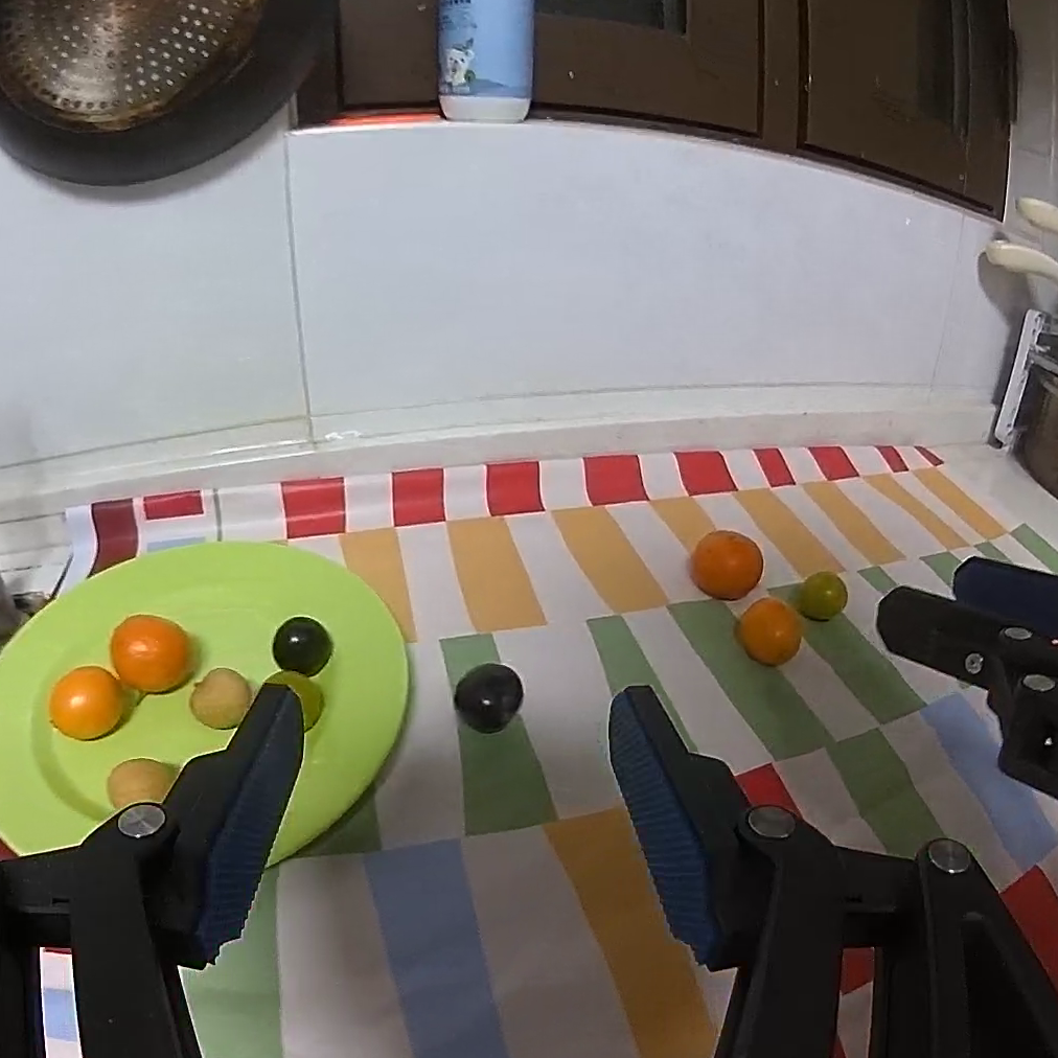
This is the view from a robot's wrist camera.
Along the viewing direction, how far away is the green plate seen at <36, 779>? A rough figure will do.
approx. 0.22 m
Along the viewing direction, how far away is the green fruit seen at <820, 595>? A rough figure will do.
approx. 0.32 m
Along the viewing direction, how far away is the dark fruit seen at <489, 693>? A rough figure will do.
approx. 0.27 m
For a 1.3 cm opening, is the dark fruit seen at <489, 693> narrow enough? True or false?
false
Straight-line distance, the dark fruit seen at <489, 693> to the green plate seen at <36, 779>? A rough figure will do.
approx. 0.21 m
